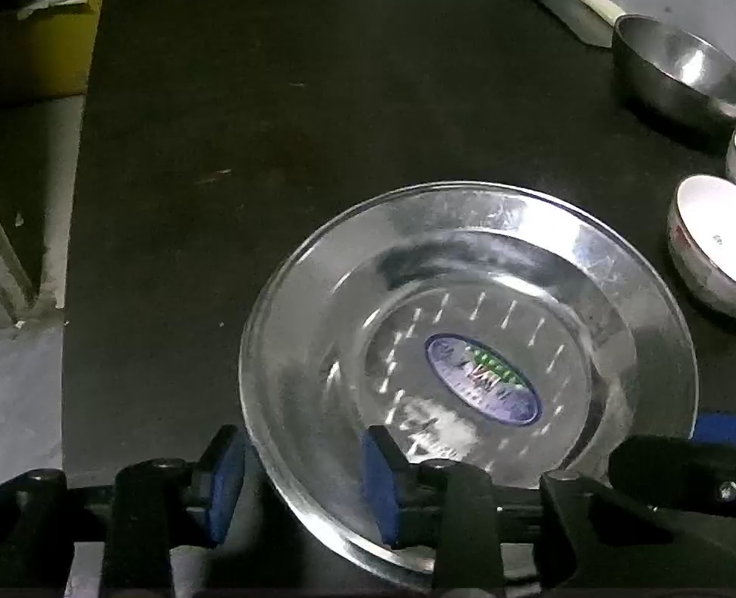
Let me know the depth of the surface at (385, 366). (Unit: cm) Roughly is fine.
20 centimeters

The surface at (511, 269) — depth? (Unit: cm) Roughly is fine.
22 centimeters

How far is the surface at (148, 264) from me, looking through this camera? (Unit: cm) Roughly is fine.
25 centimeters

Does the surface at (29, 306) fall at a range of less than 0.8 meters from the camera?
no

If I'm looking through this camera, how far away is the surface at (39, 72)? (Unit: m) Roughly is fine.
1.39 meters

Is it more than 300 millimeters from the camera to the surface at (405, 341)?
no

